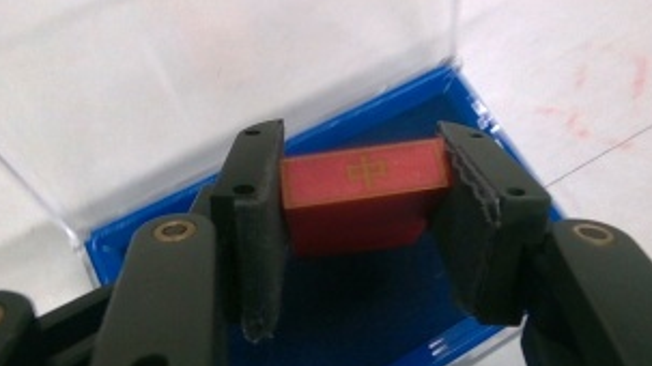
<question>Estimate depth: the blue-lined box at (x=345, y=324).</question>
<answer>around 13.5 cm</answer>
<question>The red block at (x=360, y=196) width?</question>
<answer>around 3.3 cm</answer>
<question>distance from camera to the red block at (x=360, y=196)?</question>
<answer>around 9.5 cm</answer>
